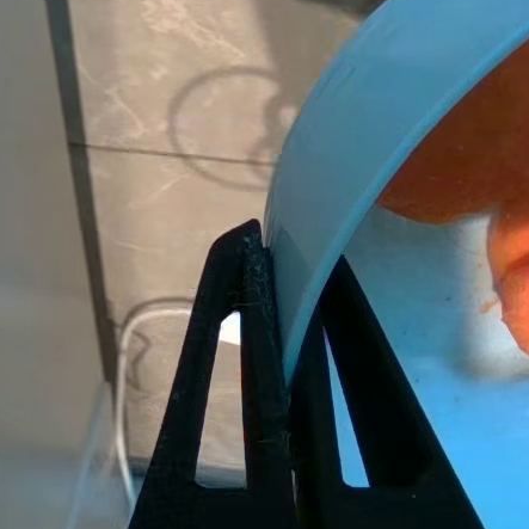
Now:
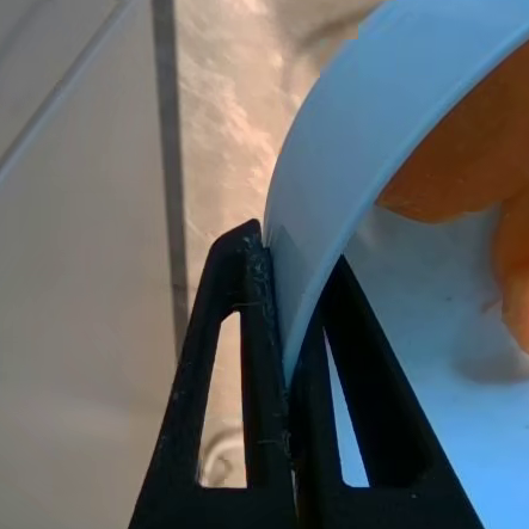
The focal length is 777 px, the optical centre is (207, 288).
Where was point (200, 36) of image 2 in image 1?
out of view
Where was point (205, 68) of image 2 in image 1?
out of view
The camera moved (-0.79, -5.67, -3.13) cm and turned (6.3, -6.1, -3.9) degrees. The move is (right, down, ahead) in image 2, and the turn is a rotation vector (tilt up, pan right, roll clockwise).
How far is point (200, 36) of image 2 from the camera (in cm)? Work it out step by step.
In image 1: out of view, so can't triangulate
Depth by eye ≈ 59.9 cm
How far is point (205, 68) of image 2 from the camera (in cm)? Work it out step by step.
In image 1: out of view, so can't triangulate
Depth by eye ≈ 61.4 cm
